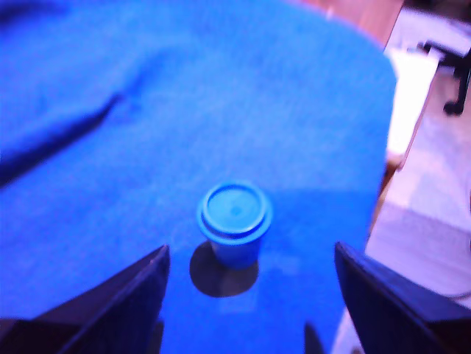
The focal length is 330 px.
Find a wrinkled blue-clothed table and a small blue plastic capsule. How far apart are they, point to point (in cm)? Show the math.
Wrinkled blue-clothed table: at (111, 147), depth ≈ 22.9 cm
Small blue plastic capsule: at (235, 220), depth ≈ 15.1 cm
Offset in the image plane ≈ 9.5 cm
Depth offset = 22.9 - 15.1 = 7.8 cm
Straight-line distance = √(offset in the image plane² + depth offset²) = √(9.5² + 7.8²) = 12.3 cm
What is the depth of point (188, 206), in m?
0.20
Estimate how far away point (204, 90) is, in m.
0.28
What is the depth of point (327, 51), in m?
0.31
